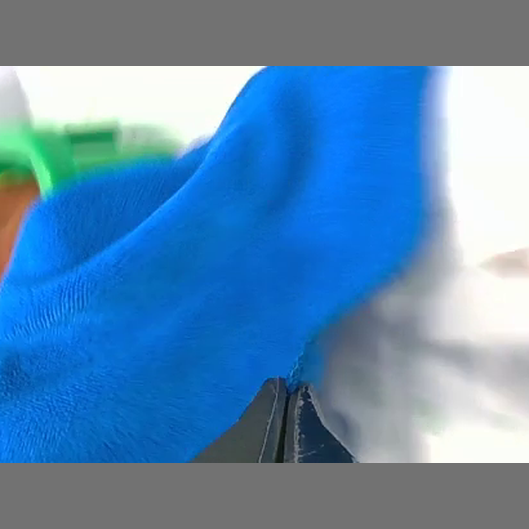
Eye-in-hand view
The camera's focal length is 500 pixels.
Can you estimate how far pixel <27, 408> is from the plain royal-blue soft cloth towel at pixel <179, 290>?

5.6 cm

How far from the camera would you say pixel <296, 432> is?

9.8 cm

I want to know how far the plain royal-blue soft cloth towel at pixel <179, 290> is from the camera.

16.1 cm

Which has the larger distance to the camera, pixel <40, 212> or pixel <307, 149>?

pixel <40, 212>

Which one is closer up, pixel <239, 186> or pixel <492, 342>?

pixel <492, 342>

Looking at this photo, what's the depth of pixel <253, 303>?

15.9 cm

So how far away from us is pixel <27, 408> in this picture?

15.2 cm

